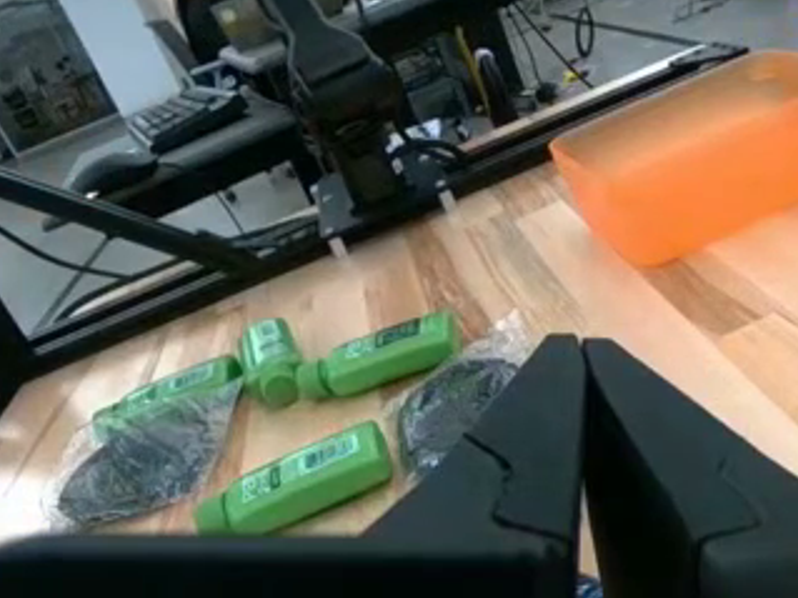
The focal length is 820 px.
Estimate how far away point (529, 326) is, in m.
0.499
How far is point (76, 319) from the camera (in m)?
0.774
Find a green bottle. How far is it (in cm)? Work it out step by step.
Position in the image: (399, 351)
Opposite edges: (298, 387), (456, 331)
Size in the image = sqrt((456 - 298)^2 + (387 - 331)^2) = 168 px
True size ≈ 10.6 cm
Depth = focal length * true size / size in the image = 820 * 10.6 / 168 = 51.7 cm
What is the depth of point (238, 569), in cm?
3.5
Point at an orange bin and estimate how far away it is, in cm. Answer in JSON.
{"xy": [711, 153], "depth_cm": 47.1}
